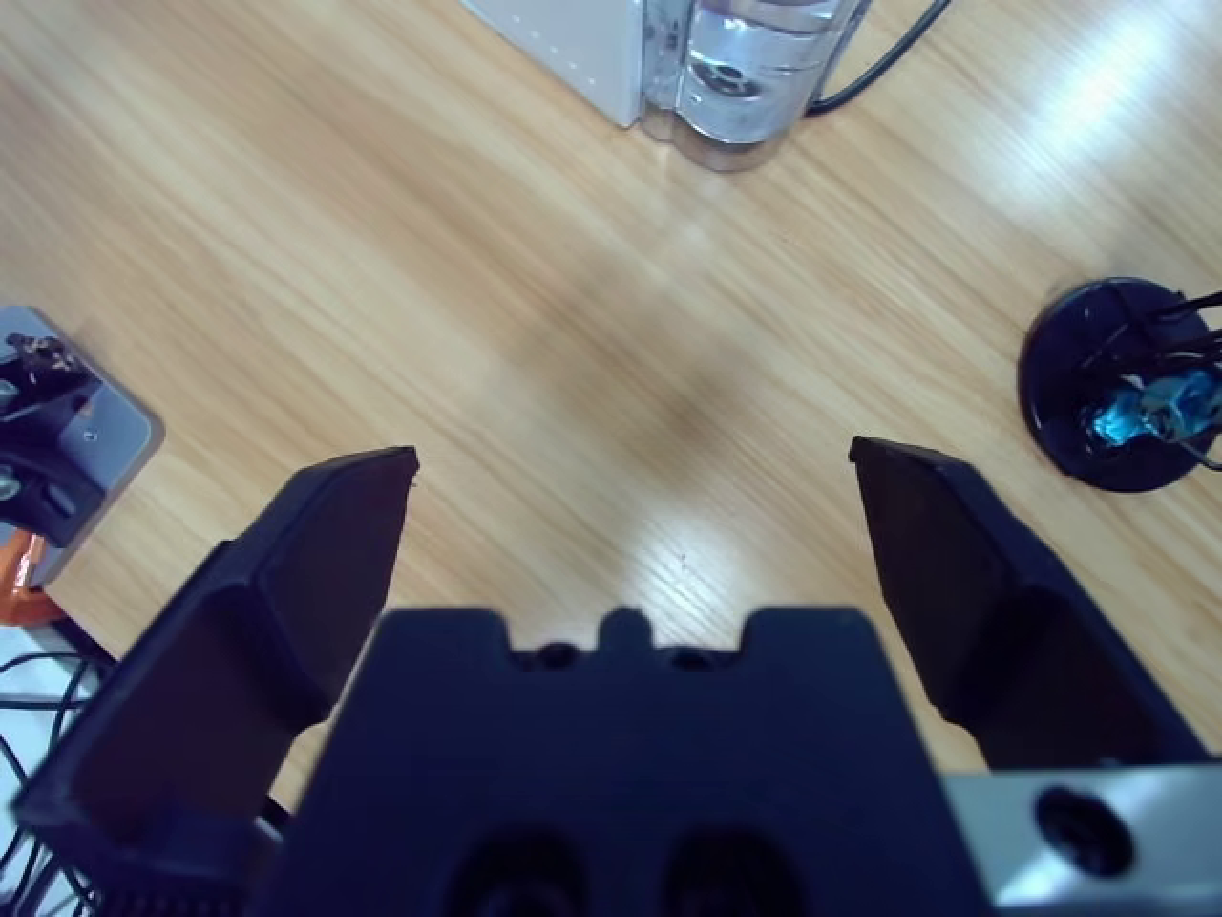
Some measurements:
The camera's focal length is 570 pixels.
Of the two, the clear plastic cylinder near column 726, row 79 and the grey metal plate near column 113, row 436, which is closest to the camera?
The clear plastic cylinder.
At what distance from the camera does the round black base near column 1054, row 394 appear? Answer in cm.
Roughly 28.7 cm.
